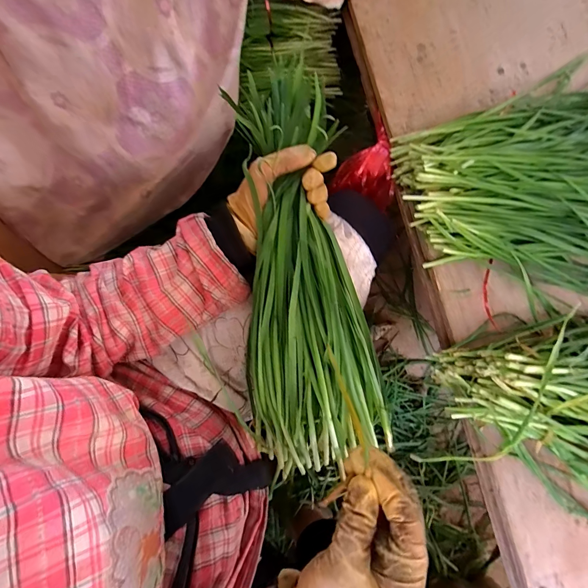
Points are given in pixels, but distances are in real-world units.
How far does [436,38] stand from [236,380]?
0.56m

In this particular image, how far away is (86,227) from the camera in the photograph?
638 millimetres

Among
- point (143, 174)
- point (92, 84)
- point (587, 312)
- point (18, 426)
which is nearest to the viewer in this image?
point (18, 426)

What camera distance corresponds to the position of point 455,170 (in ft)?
1.15

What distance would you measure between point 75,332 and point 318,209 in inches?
9.82

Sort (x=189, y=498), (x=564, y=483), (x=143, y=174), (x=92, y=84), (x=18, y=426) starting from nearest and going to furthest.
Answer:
(x=18, y=426)
(x=189, y=498)
(x=564, y=483)
(x=92, y=84)
(x=143, y=174)

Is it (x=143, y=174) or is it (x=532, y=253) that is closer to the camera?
(x=532, y=253)

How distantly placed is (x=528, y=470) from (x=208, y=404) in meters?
0.34

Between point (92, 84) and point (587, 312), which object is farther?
point (92, 84)

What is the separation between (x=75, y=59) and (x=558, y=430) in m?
0.74

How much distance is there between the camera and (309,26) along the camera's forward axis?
527mm

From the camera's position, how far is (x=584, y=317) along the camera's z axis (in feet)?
1.19

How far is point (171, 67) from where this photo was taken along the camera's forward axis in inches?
18.40

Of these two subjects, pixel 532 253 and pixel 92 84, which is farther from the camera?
pixel 92 84

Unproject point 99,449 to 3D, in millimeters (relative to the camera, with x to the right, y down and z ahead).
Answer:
(-143, 115, 236)

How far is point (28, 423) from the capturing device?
194mm

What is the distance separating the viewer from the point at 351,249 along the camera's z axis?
1.165 feet

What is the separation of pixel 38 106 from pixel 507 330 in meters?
0.72

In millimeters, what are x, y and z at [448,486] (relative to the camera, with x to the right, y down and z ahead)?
(325, 407, 677)

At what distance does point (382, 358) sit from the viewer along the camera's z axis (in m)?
0.73

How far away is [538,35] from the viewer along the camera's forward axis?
0.47 m

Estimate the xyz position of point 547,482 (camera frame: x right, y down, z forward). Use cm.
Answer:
(25.8, 19.2, 32.7)

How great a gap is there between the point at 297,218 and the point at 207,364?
18.6 centimetres
